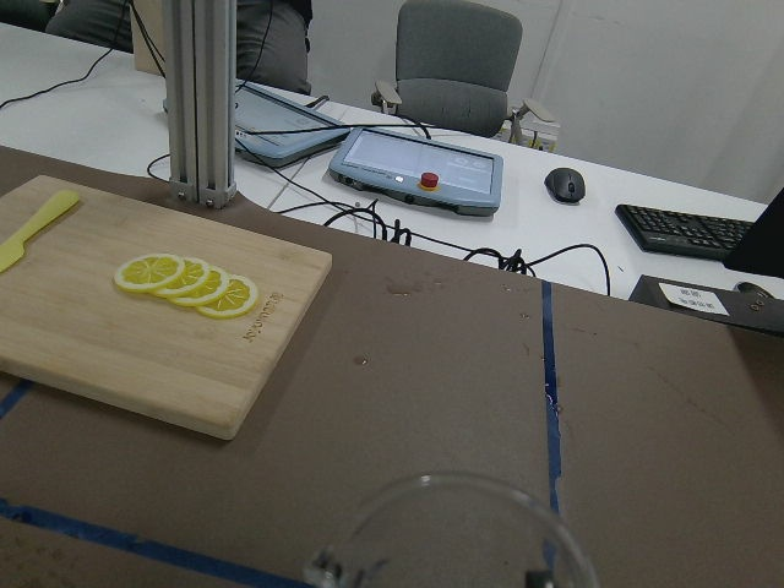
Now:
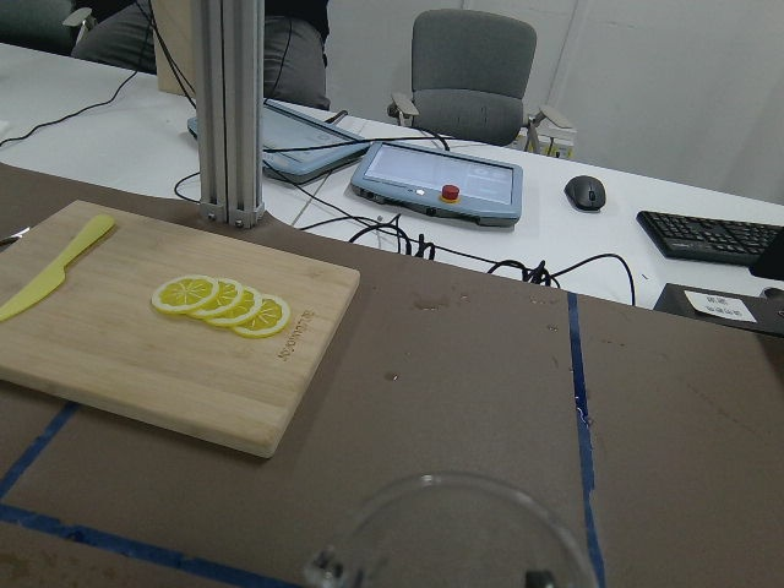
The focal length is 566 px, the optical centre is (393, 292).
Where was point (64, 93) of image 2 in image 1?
[36, 69]
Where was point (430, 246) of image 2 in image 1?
[406, 233]
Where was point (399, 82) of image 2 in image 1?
[384, 71]
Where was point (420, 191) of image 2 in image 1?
[399, 178]
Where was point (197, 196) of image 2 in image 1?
[168, 175]
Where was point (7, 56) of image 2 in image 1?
out of view
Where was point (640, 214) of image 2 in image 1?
[618, 208]
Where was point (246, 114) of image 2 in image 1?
[218, 93]
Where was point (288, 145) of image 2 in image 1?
[266, 128]
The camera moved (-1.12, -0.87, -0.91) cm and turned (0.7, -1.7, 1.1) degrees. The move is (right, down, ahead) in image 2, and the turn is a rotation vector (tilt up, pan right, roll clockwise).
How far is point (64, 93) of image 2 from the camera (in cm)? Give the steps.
Match in image 1: (36, 69)
Lens distortion: small
Without the rotation = (36, 69) rotated by (-0.7, 1.7, -1.1) degrees = (57, 87)
Disparity in x = 57 − 64 = -7 px, too small to triangulate
Depth by eye ≈ 117.3 cm
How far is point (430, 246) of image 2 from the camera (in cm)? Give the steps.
Match in image 1: (406, 233)
Lens distortion: small
Without the rotation = (406, 233) rotated by (-0.7, 1.7, -1.1) degrees = (422, 240)
Disparity in x = 422 − 430 = -8 px, too small to triangulate
Depth by eye ≈ 75.6 cm
